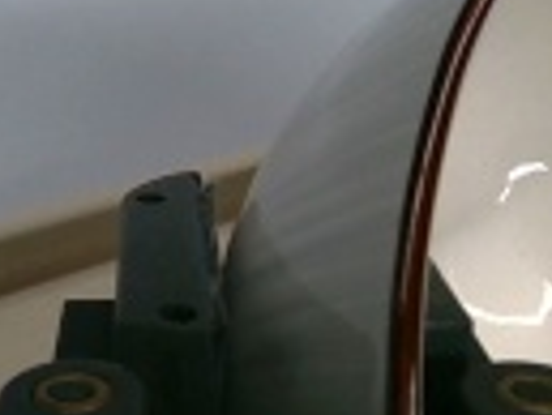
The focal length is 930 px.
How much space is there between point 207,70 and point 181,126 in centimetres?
1.2

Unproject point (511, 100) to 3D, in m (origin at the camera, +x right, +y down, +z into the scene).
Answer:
(0.036, -0.016, 0.148)

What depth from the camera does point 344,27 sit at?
17.8 cm

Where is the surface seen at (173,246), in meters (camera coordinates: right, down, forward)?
(-0.011, 0.004, 0.095)

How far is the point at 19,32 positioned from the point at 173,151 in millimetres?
29

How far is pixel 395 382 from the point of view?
2.75 inches

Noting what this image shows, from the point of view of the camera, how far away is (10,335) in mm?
116

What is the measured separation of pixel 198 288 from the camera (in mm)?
87

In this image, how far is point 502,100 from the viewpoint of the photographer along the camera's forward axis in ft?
0.486

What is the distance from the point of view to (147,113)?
0.145 metres

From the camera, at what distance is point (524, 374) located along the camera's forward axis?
2.95 inches

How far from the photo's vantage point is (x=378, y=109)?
3.30 inches

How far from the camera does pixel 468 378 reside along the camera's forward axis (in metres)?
0.074

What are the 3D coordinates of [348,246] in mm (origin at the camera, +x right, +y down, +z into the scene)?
(6, 3, 78)
